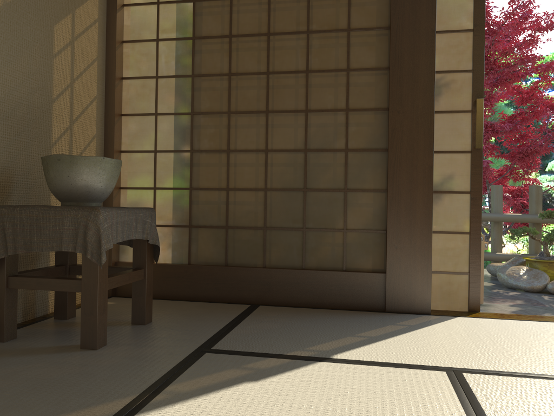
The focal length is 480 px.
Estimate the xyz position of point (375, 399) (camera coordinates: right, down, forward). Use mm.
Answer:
(311, 606, 1521)

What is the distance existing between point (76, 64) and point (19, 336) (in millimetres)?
1612

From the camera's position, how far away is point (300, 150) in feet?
9.98

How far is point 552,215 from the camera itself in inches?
185

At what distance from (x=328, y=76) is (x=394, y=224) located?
101cm

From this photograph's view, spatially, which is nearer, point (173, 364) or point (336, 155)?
point (173, 364)

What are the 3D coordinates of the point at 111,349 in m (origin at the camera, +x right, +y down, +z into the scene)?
(-0.69, 0.59, 2.01)

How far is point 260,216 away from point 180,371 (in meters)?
1.48

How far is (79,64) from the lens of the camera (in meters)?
2.93

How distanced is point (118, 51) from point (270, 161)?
128cm

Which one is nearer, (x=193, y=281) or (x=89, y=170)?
(x=89, y=170)

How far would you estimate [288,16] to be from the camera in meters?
3.07

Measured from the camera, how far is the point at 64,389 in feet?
5.12

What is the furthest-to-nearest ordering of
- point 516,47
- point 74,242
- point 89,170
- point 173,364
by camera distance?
point 516,47
point 89,170
point 74,242
point 173,364

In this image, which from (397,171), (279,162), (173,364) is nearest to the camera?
(173,364)

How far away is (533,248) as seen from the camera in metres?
5.27

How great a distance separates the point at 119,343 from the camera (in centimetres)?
209

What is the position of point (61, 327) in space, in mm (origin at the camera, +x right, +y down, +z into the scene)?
(-1049, 583, 2335)

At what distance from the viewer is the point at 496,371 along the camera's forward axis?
5.95ft

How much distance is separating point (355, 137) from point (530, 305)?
6.65 ft

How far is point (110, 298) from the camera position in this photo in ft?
10.2

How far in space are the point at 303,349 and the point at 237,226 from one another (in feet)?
4.06

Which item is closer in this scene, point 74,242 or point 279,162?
point 74,242
